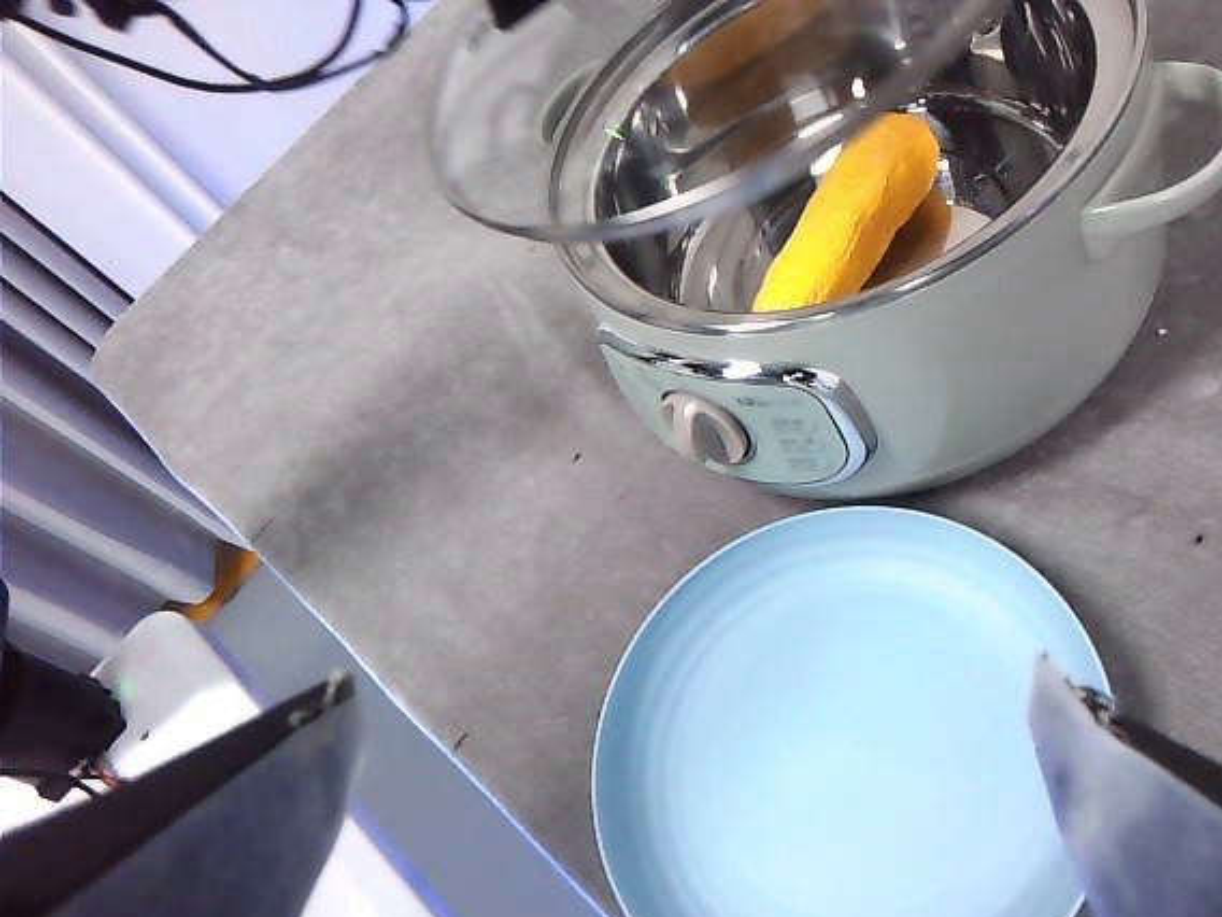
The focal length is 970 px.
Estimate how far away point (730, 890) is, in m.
0.370
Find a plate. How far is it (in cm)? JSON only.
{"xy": [850, 754], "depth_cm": 37.9}
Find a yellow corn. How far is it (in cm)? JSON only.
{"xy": [850, 216], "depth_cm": 41.9}
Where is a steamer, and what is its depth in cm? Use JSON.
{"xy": [947, 367], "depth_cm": 35.0}
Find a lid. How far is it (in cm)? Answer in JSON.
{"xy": [648, 130], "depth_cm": 45.7}
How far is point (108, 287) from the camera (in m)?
1.347
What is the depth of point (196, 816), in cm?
9.0
